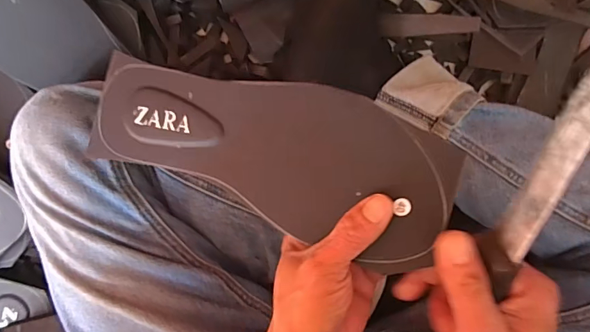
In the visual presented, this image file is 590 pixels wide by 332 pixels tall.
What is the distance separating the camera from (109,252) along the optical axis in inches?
13.56

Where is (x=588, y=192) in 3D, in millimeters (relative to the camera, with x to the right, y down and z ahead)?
(250, 23, 363)

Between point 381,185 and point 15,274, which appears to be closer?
point 381,185

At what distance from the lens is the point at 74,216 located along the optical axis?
1.088 ft

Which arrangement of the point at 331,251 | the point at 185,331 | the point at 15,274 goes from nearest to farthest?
the point at 331,251, the point at 185,331, the point at 15,274

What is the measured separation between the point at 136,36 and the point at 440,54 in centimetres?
32.9

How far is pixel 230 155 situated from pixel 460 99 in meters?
0.229

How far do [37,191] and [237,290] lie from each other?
18.0 cm

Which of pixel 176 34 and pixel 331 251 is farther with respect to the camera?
pixel 176 34

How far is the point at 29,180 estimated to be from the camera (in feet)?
1.091

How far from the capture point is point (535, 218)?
204mm

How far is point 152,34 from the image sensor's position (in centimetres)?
42.6

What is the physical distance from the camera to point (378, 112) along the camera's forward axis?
262 millimetres

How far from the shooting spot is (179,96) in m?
0.304

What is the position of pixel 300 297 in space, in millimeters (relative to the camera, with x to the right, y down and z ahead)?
(3, 78, 253)

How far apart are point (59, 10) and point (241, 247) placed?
10.22 inches

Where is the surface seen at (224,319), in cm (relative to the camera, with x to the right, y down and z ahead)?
(-6.1, 13.2, 36.8)

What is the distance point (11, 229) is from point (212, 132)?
24.1 cm

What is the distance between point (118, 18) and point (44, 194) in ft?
0.588

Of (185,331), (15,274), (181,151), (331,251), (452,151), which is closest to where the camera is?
(331,251)

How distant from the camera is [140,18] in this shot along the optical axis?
1.371 ft

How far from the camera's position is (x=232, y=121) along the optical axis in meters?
0.293

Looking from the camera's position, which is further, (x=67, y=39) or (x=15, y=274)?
(x=15, y=274)
